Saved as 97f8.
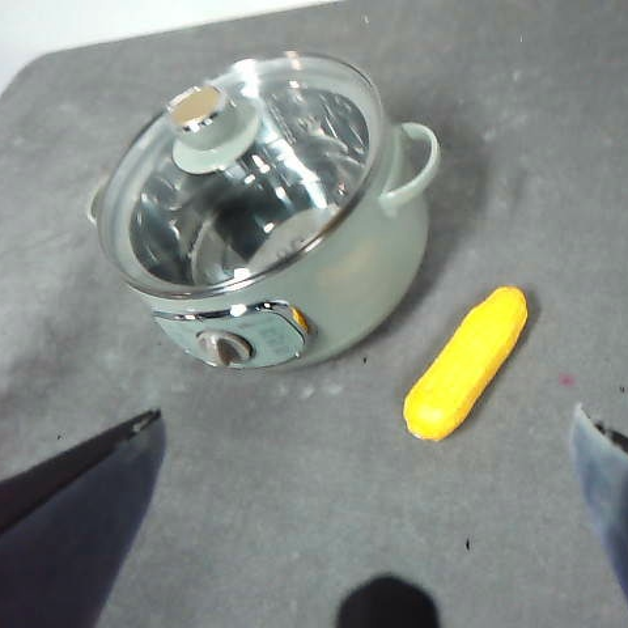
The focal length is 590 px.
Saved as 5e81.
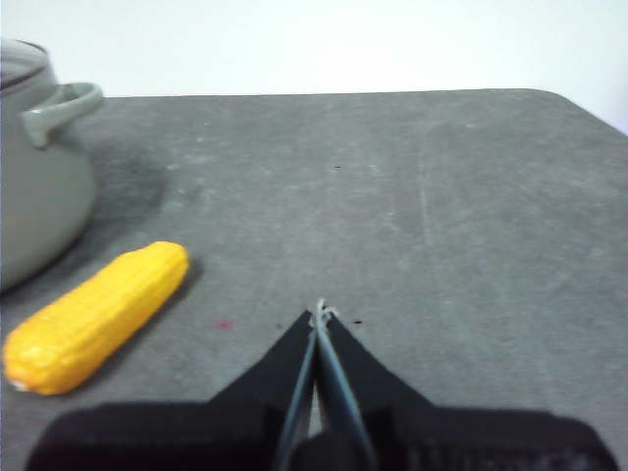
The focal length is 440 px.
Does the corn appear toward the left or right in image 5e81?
Left.
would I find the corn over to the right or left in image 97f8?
Right.
